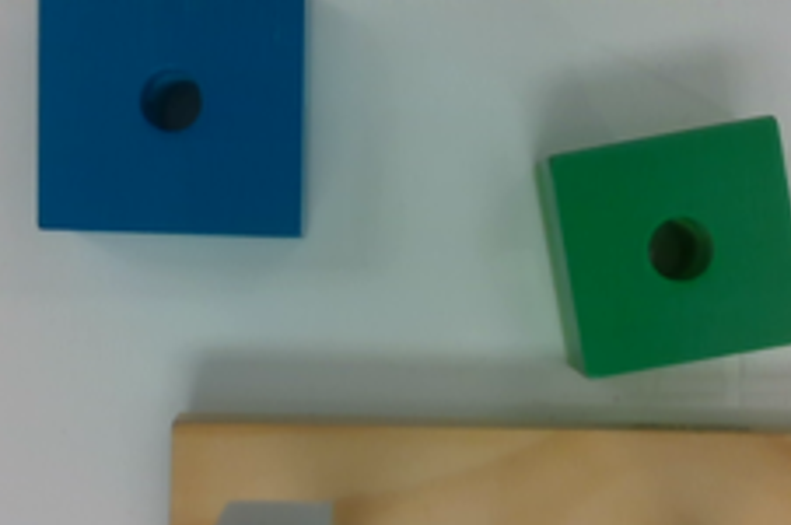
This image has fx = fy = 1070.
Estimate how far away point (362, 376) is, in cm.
30.8
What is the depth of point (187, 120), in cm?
29.7
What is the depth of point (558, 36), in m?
0.306
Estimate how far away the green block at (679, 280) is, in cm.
27.7
